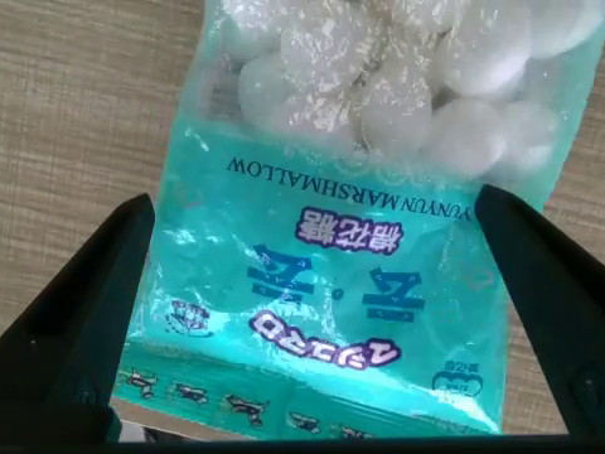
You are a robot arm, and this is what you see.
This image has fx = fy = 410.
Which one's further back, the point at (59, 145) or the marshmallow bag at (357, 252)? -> point at (59, 145)
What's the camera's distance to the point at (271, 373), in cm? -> 13.9
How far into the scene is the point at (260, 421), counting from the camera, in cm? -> 13.6
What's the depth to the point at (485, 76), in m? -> 0.122
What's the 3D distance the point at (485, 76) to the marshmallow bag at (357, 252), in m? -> 0.064
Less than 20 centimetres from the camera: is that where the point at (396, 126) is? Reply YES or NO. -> YES.
